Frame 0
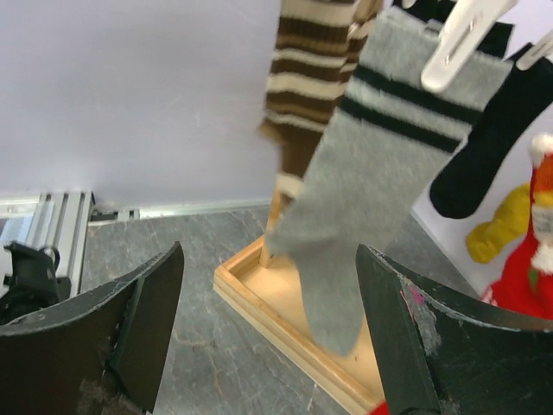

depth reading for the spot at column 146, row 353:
0.104 m
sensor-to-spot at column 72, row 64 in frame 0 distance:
0.519 m
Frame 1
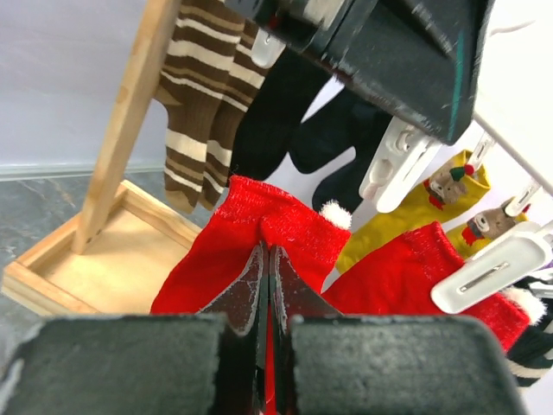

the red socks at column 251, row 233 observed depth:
0.148 m
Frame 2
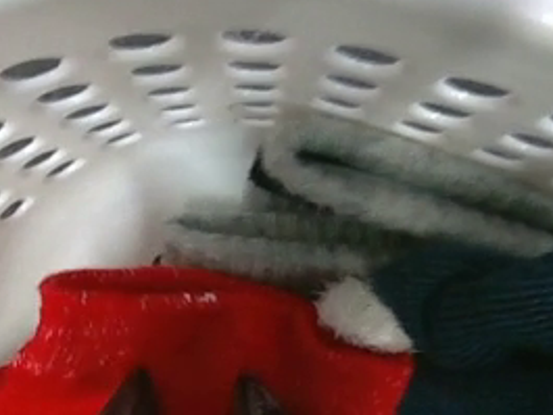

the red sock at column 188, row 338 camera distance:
0.132 m
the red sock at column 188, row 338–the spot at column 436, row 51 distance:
0.071 m
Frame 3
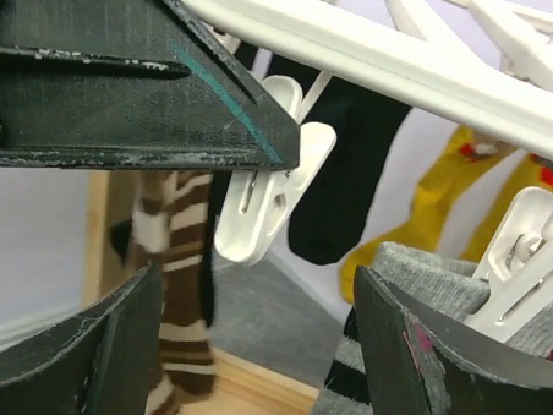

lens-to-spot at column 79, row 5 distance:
0.106 m
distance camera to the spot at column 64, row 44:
0.106 m
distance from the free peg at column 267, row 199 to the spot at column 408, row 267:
0.057 m
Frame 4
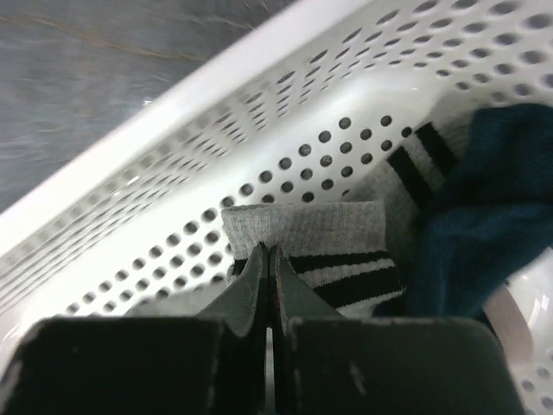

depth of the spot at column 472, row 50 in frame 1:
0.108 m
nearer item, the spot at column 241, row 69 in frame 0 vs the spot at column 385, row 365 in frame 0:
the spot at column 385, row 365 in frame 0
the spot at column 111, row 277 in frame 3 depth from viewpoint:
0.390 m
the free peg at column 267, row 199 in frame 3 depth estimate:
0.130 m
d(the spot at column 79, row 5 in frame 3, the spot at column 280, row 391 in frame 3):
0.535 m
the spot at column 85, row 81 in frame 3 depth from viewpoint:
0.109 m
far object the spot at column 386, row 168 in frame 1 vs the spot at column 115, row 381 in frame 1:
the spot at column 386, row 168 in frame 1
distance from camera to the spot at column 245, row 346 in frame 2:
0.134 m
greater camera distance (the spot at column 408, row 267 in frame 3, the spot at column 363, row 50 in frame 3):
the spot at column 408, row 267 in frame 3
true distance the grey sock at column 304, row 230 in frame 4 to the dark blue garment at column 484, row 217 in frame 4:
0.075 m
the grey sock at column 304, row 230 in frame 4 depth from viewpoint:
0.153 m
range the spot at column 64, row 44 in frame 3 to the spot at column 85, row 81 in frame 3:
0.009 m
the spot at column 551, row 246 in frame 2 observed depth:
0.126 m
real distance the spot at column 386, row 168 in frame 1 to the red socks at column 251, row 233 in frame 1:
0.066 m
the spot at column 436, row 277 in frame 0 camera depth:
0.675 m
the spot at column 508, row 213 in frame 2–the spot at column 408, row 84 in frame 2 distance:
0.042 m
